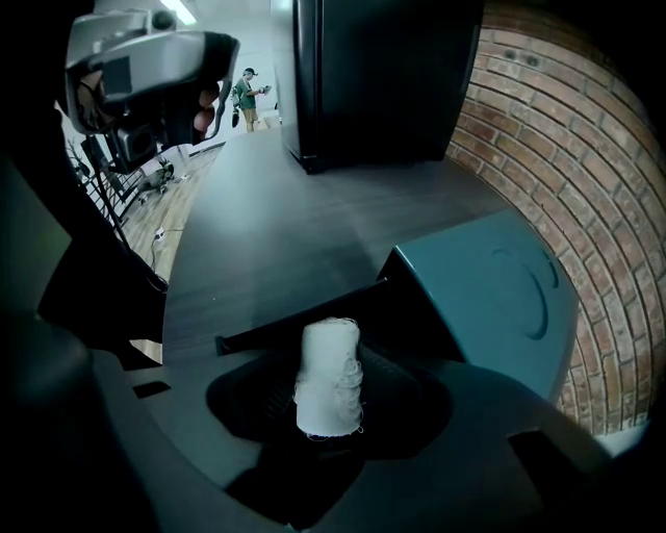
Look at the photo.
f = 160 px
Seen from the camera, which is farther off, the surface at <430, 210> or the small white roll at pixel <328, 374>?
surface at <430, 210>
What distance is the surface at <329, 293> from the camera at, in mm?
149
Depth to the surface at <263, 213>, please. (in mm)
214
